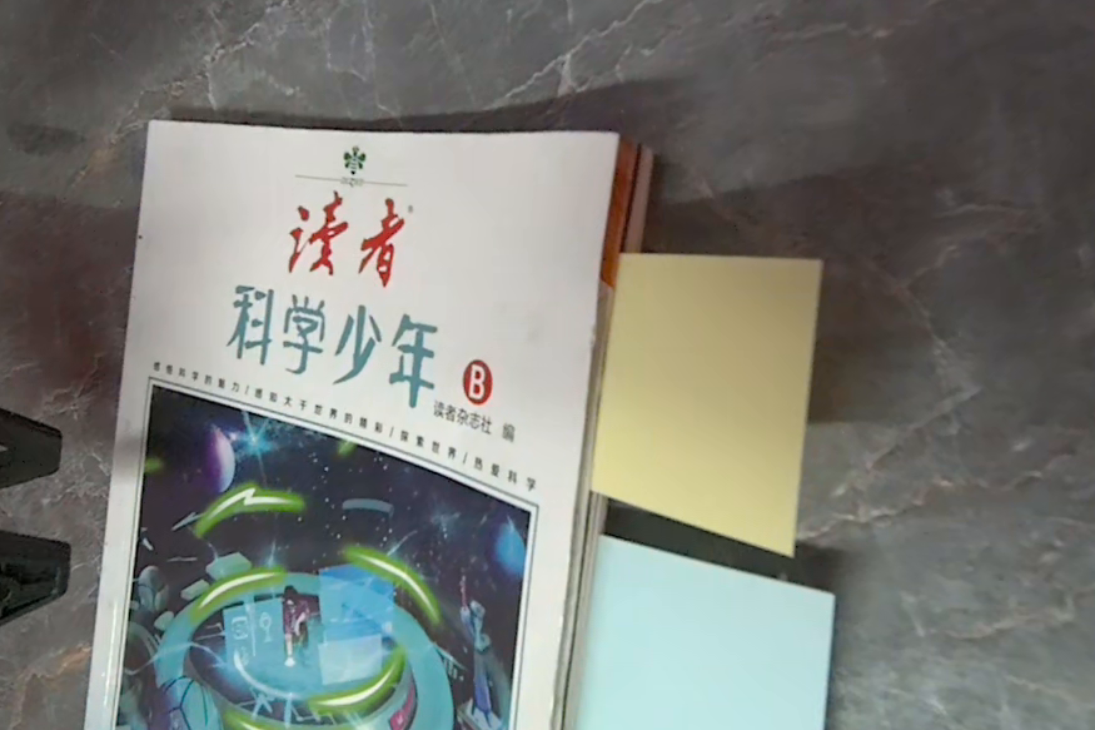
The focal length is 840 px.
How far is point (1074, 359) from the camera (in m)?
0.163
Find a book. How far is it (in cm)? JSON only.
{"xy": [353, 516], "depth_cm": 25.1}
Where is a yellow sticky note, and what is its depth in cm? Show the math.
Pixel: (712, 323)
Endpoints: (602, 387), (806, 408)
Size in the image = sqrt((806 - 602)^2 + (408 - 387)^2) = 205 px
Real size: about 4.9 cm
Distance = focal length * real size / size in the image = 840 * 4.9 / 205 = 20.1 cm
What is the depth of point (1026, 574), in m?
0.166
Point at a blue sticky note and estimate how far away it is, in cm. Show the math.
Pixel: (703, 668)
Endpoints: (581, 662), (823, 725)
Size in the image = sqrt((823 - 581)^2 + (725 - 662)^2) = 250 px
Real size: about 5.7 cm
Distance = focal length * real size / size in the image = 840 * 5.7 / 250 = 19.2 cm
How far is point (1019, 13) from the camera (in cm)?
17.0
